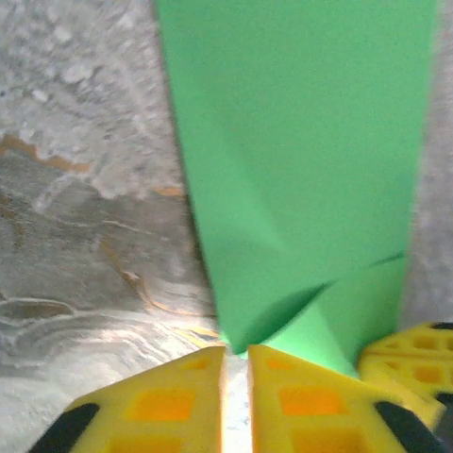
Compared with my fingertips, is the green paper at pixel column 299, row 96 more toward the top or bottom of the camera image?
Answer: The green paper at pixel column 299, row 96 is nearer the top of the camera image than the fingertips.
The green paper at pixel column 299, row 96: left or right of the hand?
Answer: Right, as far as I can tell.
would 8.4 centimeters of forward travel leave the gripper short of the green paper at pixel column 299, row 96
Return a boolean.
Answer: false
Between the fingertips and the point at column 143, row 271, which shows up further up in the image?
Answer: In the image, the point at column 143, row 271 appears further up.
